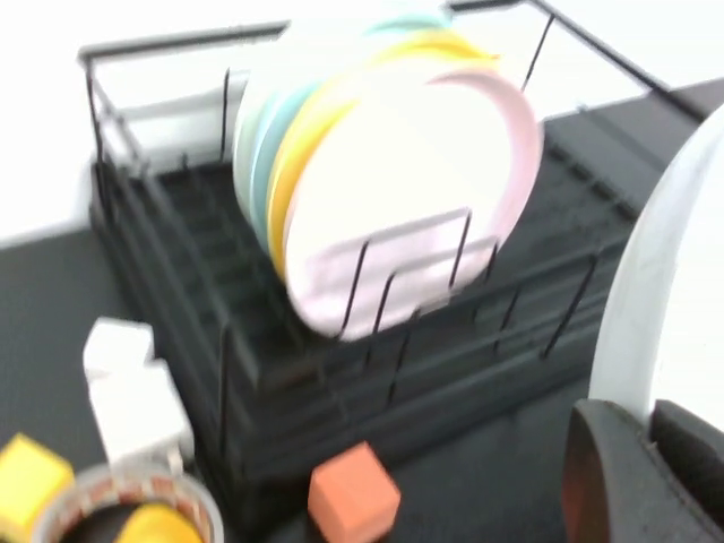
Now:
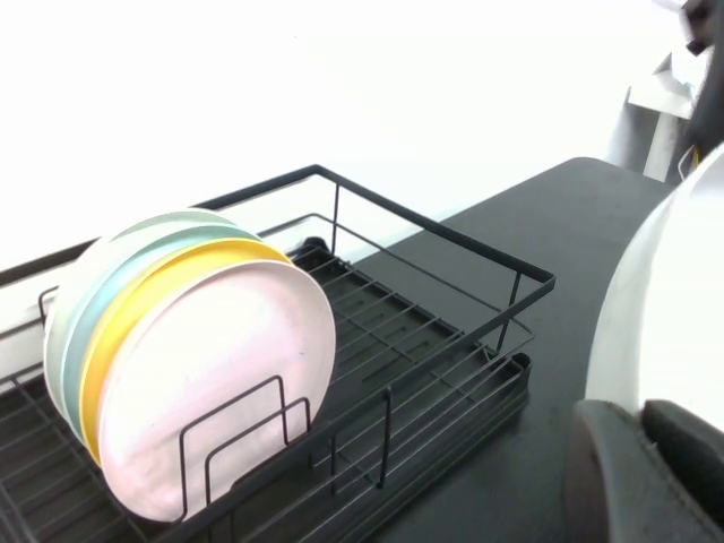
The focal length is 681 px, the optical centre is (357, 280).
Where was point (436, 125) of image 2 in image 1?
out of view
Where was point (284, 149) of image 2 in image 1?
out of view
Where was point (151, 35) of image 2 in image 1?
out of view
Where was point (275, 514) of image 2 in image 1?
[426, 354]
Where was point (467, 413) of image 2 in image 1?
hidden
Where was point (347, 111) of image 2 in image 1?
out of view
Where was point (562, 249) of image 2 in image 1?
out of view
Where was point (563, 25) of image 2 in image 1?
out of view
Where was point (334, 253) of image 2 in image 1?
hidden
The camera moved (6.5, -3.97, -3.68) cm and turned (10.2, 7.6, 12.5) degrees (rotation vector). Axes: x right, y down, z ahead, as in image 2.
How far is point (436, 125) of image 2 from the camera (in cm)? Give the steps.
Same point in image 1: out of view, so can't triangulate
Depth by eye ~ 89.9 cm
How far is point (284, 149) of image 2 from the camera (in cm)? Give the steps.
Same point in image 1: out of view, so can't triangulate
Depth by eye ~ 74.7 cm
